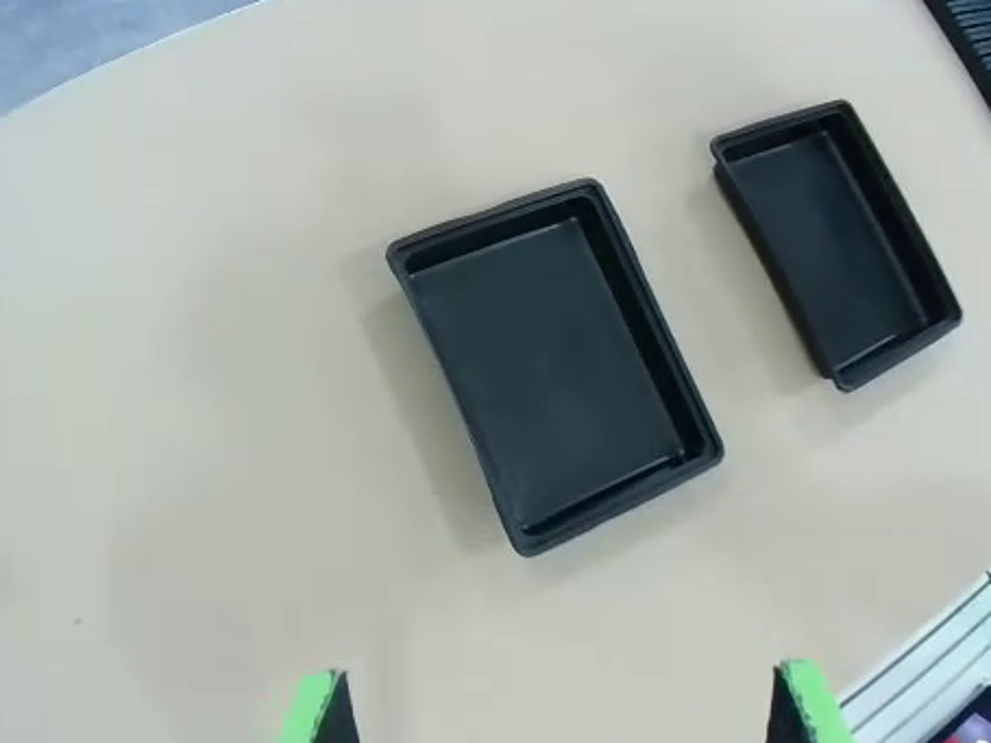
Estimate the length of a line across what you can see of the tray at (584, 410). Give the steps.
True size ≈ 19.0 cm
Edge pixels: (493, 210), (624, 512)
Size in the image = √((624 − 493)² + (512 − 210)²) = 329 px
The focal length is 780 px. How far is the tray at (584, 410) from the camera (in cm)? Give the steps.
Distance = focal length × true size / size in the image = 780 × 19.0 / 329 = 45.0 cm
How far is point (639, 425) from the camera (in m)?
0.476
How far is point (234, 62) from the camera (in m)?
0.436
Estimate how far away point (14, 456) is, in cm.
37.5
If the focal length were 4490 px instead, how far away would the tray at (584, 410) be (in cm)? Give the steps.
Distance = focal length × true size / size in the image = 4490 × 19.0 / 329 = 259.3 cm
